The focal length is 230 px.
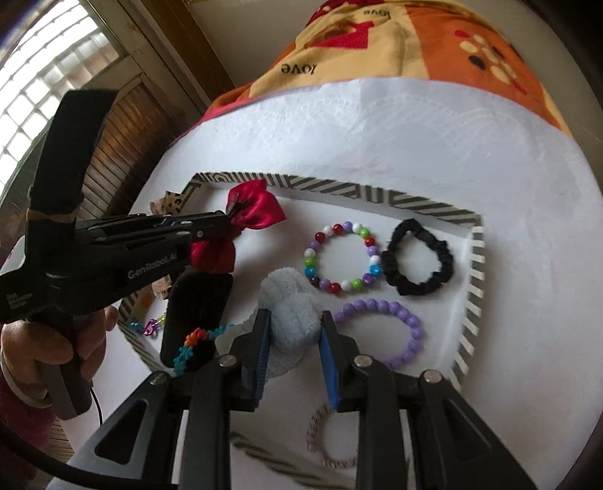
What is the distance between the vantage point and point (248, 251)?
0.232 meters

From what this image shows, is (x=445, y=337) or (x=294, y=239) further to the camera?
(x=294, y=239)

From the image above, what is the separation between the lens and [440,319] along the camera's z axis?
14.5cm

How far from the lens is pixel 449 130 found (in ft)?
0.553

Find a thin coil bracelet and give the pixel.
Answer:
(328,437)

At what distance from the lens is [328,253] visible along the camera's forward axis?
0.201 meters

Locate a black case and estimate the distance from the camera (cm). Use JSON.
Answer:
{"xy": [196, 313], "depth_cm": 19.4}

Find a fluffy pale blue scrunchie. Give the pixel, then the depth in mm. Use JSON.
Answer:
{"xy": [292, 309], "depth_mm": 113}

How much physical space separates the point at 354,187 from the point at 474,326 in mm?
144

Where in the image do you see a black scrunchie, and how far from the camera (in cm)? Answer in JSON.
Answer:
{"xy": [418, 262], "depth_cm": 16.9}

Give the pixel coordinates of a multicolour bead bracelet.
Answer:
(341, 258)

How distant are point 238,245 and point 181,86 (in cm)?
59.4

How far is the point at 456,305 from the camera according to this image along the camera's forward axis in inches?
5.59

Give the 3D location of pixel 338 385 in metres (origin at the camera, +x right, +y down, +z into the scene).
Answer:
(0.016, 0.044, 0.069)

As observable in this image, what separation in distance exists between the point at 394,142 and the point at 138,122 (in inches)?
22.92

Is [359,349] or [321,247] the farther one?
[321,247]

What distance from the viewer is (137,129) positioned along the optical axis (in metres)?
0.420

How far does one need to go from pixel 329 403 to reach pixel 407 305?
0.095m

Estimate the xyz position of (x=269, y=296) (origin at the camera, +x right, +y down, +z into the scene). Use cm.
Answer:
(-1.2, 2.1, 12.5)

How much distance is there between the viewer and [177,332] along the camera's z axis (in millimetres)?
181

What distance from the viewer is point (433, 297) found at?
0.504ft

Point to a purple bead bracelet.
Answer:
(392, 326)

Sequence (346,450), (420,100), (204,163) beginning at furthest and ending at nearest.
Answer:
(204,163)
(420,100)
(346,450)
